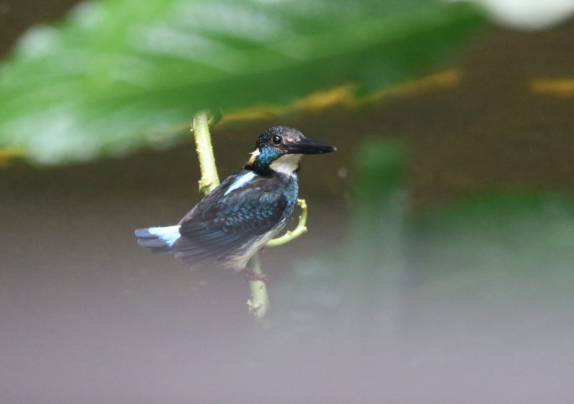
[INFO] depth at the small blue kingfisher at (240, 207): 62.2 centimetres
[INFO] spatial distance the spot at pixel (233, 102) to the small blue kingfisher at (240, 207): 36.2 centimetres
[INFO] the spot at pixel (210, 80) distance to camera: 26.1 centimetres
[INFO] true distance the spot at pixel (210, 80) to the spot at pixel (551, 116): 16.0 centimetres
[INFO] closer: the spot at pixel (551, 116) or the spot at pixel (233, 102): the spot at pixel (233, 102)
